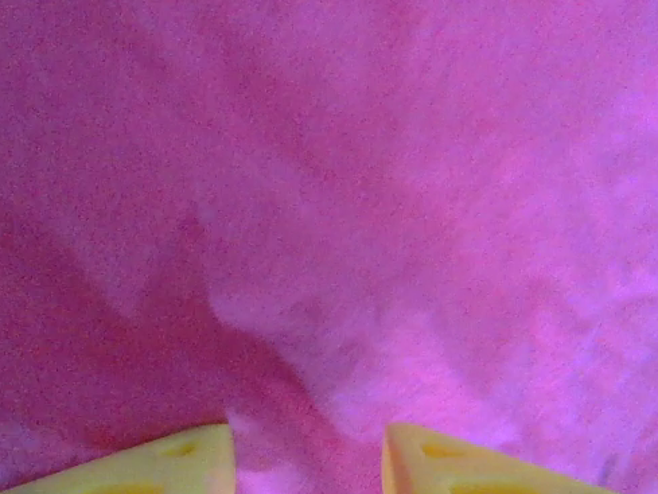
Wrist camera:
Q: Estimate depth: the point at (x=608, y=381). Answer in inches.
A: 7 inches
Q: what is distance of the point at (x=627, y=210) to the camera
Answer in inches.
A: 6 inches
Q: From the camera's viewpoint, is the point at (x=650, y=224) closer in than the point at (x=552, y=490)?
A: no
